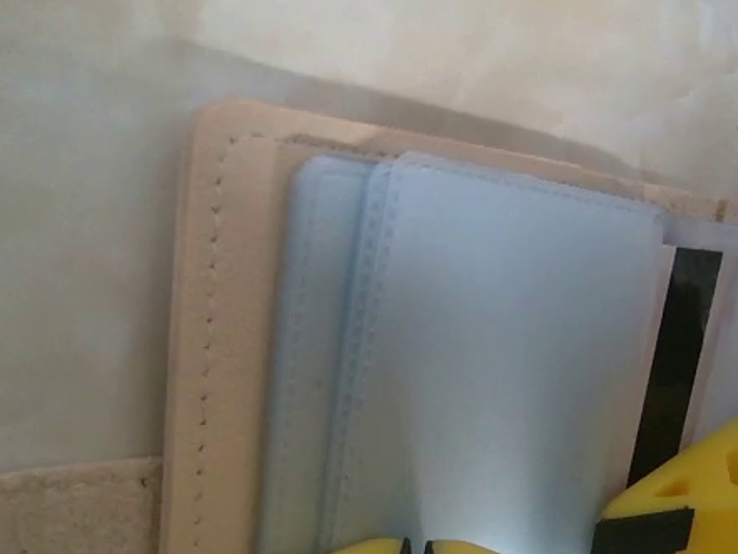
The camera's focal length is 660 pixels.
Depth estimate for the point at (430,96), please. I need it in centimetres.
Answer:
about 9 cm
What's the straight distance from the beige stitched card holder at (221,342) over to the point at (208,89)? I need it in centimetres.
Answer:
about 3 cm
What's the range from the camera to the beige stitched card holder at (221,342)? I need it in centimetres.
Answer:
about 8 cm
